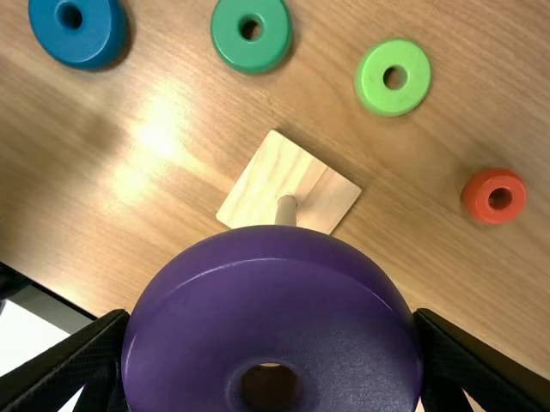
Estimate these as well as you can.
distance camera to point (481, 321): 11.7 inches.
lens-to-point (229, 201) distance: 10.5 inches.
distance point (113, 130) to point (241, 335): 9.8 inches.
